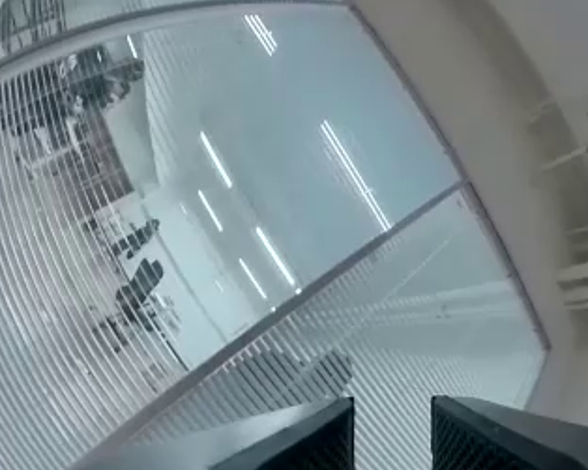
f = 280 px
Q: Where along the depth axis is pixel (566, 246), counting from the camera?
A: 1.343m.
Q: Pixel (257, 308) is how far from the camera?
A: 0.742m.
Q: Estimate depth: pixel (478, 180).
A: 1.148m.
